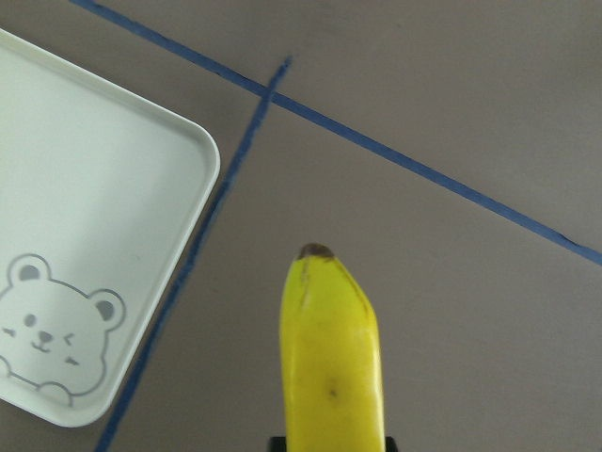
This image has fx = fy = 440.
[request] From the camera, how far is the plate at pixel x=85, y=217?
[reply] around 367 mm
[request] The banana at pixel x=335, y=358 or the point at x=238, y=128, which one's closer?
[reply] the banana at pixel x=335, y=358
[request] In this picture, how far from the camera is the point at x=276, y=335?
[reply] around 374 mm
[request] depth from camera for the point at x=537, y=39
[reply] around 403 mm
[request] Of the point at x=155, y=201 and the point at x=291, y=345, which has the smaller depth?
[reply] the point at x=291, y=345
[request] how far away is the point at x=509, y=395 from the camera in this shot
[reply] around 384 mm
